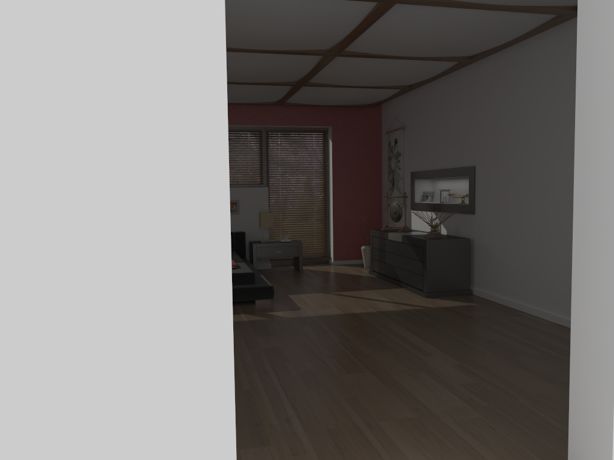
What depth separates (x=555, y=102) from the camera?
4.38 meters

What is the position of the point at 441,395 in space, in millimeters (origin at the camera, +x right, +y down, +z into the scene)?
(735, 910, 2917)

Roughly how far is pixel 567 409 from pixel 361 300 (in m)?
2.89

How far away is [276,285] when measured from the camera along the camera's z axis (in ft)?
21.1

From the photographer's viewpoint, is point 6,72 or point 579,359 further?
point 579,359

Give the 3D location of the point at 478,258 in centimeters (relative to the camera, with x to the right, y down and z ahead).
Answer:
(181, 30, 561)

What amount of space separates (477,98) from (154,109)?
15.9 ft

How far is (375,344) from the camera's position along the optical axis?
390 cm

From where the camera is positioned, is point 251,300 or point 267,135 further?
point 267,135

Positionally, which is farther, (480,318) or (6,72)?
(480,318)

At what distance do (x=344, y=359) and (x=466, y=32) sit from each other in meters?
2.63

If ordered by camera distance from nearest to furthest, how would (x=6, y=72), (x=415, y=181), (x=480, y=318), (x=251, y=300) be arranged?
1. (x=6, y=72)
2. (x=480, y=318)
3. (x=251, y=300)
4. (x=415, y=181)

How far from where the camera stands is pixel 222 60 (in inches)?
53.1

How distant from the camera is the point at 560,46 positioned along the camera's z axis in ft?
14.1

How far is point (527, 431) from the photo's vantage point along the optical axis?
8.10 ft

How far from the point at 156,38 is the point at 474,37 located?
3524 mm

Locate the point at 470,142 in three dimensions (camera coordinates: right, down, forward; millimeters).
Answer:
(1749, -934, 5692)

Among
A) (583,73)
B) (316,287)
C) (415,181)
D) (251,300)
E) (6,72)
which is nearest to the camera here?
(6,72)

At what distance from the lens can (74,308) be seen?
1.31 metres

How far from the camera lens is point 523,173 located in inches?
190

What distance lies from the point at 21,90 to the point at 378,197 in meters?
7.21

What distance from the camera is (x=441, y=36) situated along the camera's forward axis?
13.6 feet

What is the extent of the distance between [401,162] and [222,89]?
631 centimetres
